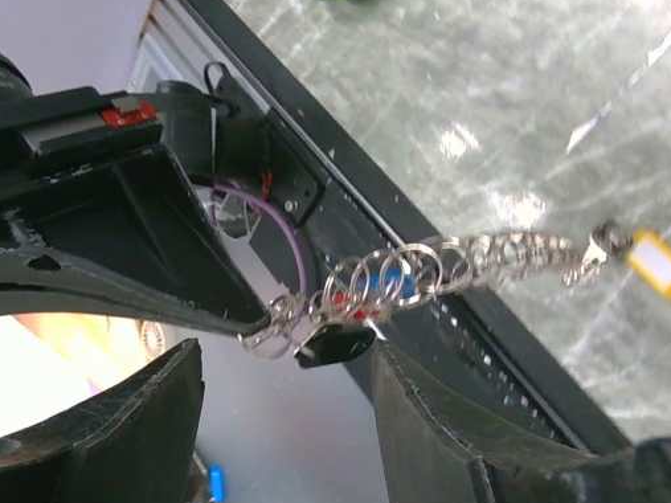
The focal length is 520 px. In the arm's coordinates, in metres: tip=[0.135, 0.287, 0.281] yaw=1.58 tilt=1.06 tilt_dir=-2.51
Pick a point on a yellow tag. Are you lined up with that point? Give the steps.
Yellow tag: pixel (654, 260)
Spot straight below the gripper: (601, 290)
Gap right in the picture ~ 0.031 m
Gap up in the picture ~ 0.021 m
Picture right, in the arm's axes = (cos(yaw), sin(yaw)) = (cos(1.58), sin(1.58)) = (-0.009, 1.000)
Picture up, in the arm's axes = (-sin(yaw), cos(yaw)) = (-1.000, -0.009)
Move = gap right * picture right + gap up * picture up = 0.031 * (-0.009, 1.000) + 0.021 * (-1.000, -0.009) = (-0.021, 0.031) m
Target = tip + move = (0.135, 0.287) + (-0.021, 0.031) = (0.114, 0.318) m
Distance to move = sqrt((-0.021)**2 + 0.031**2) = 0.037 m
Lined up (within 0.02 m)? 0.037 >= 0.02, so no
